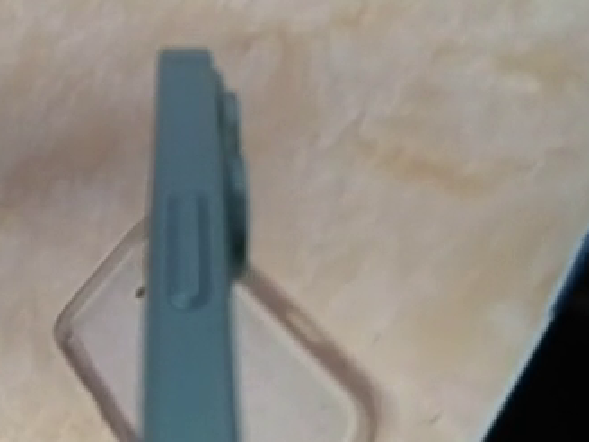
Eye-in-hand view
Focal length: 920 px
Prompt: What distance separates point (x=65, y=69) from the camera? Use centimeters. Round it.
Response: 49

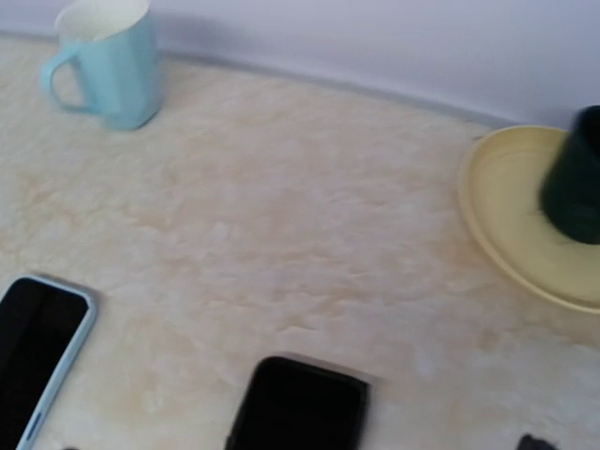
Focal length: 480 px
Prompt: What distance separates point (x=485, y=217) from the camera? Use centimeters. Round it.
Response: 39

